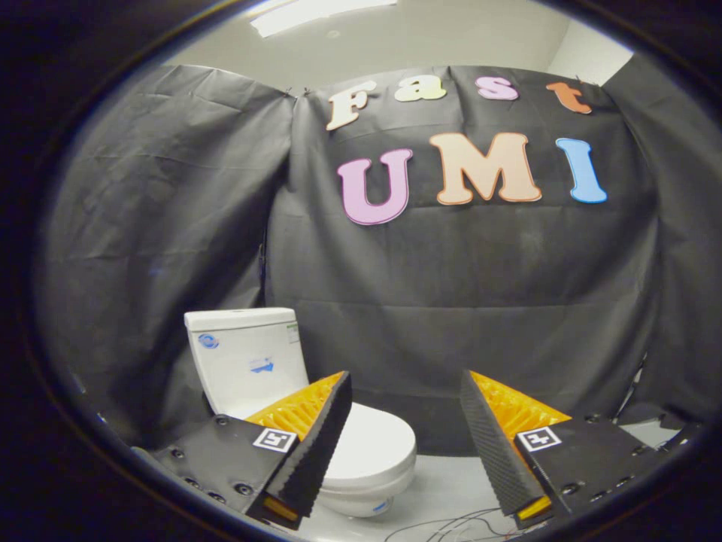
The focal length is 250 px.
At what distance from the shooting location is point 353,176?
0.86 m

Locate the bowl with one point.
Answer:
(362, 504)

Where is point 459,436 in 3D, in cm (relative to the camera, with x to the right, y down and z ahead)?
(32.2, 69.9, 65.1)

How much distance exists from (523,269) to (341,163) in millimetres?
795

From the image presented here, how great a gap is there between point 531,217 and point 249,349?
2.998 feet

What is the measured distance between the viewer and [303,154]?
0.99 meters

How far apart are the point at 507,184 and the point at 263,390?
1013 millimetres

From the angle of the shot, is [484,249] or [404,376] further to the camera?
[404,376]

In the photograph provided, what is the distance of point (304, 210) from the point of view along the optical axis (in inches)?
37.81

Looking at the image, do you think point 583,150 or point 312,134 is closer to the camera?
point 583,150

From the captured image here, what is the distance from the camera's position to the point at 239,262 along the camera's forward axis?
35.62 inches

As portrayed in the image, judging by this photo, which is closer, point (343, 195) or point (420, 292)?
point (420, 292)

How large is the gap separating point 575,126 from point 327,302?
124.7 centimetres

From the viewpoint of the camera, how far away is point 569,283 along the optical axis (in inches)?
21.37

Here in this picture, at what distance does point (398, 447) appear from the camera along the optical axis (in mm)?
355

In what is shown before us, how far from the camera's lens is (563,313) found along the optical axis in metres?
0.55

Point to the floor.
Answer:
[444,482]

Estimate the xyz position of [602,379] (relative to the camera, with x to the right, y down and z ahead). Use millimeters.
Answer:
(783, 427, 437)

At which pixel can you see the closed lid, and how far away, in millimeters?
(369, 444), 372 millimeters

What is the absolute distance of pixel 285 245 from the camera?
3.171 feet
